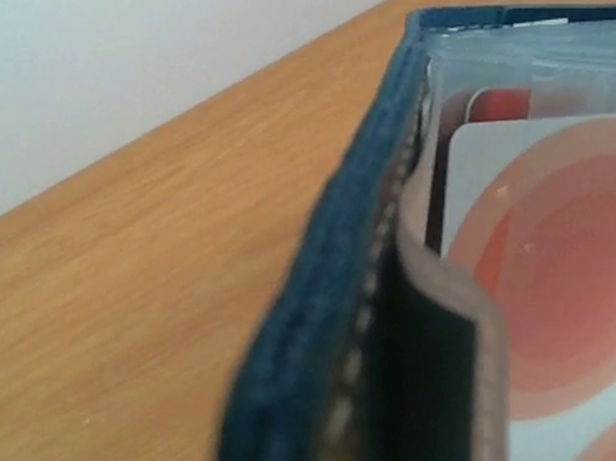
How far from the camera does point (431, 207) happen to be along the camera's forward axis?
8.7 cm

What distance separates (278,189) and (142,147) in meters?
0.156

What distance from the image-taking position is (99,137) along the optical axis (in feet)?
1.936

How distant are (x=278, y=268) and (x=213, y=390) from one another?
0.093 metres

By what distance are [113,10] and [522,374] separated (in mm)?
500

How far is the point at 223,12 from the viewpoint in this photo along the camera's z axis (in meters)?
0.556

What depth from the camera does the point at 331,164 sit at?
49.0 cm

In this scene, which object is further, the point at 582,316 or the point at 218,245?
the point at 218,245

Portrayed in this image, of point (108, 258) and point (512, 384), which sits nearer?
point (512, 384)

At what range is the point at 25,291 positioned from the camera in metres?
0.525

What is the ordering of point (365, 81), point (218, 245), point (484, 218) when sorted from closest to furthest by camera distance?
1. point (484, 218)
2. point (218, 245)
3. point (365, 81)

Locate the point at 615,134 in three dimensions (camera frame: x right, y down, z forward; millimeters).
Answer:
(46, -14, 92)

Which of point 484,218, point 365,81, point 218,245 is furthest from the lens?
point 365,81

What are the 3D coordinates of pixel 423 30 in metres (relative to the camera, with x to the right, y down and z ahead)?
(0.016, -0.027, 0.087)

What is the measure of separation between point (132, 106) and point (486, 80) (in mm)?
535

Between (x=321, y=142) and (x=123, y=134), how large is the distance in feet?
0.641

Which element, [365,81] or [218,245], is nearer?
[218,245]

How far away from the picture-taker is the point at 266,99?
1.855ft

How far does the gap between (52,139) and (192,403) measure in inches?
11.38

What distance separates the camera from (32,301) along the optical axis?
0.516m

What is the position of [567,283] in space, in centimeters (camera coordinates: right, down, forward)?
(4.1, 0.8, 9.9)

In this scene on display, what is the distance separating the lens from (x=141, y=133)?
0.602 meters

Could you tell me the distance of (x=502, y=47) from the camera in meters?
0.087
